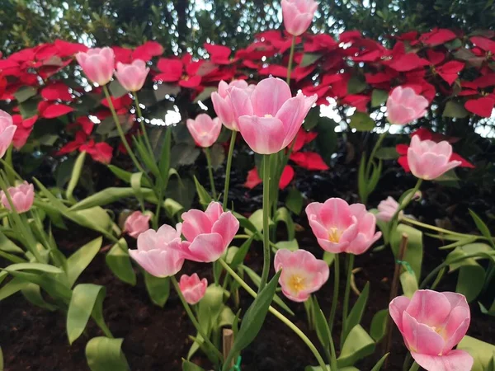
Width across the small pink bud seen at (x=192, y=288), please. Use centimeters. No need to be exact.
4

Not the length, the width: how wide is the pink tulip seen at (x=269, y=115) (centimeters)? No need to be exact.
6

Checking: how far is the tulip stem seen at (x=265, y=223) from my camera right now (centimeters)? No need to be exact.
61

